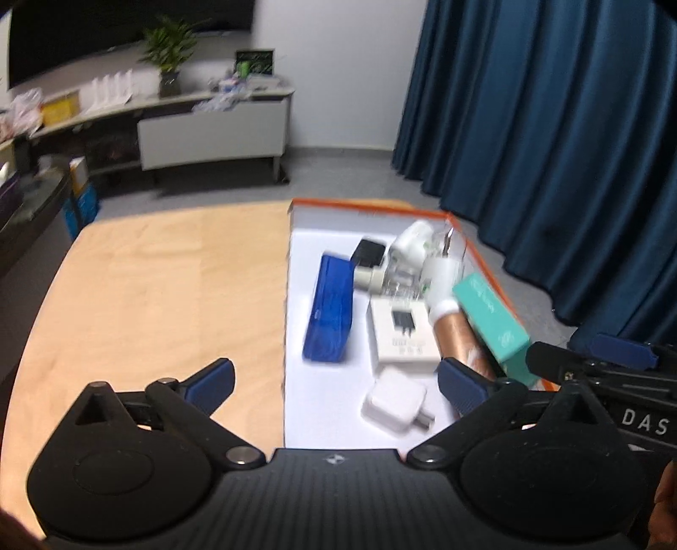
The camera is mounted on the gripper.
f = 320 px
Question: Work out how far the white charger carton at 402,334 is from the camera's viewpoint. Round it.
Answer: Approximately 0.29 m.

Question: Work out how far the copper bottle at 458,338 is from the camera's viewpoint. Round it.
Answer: Approximately 0.27 m.

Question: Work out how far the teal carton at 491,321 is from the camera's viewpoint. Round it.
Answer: Approximately 0.24 m.

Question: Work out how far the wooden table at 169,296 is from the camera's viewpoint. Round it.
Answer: Approximately 0.30 m.

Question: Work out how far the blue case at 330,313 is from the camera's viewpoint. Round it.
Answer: Approximately 0.25 m.

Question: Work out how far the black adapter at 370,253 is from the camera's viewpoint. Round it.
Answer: Approximately 0.37 m.

